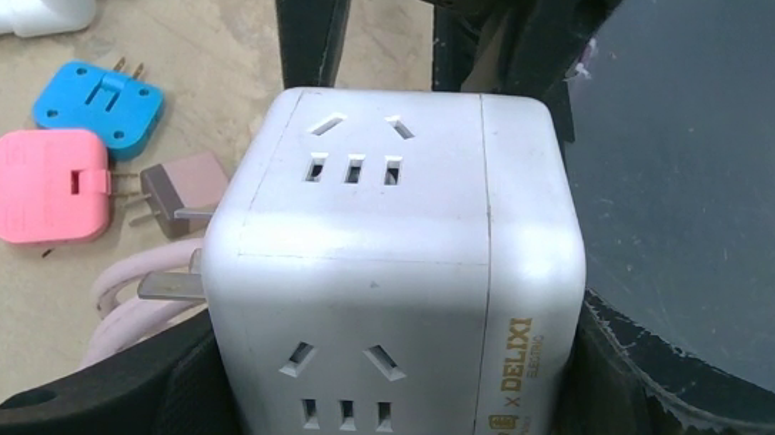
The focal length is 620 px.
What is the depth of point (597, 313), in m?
0.108
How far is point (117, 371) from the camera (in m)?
0.082
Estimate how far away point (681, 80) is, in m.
0.611
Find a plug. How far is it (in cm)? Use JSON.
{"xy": [97, 99], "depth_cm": 38.4}
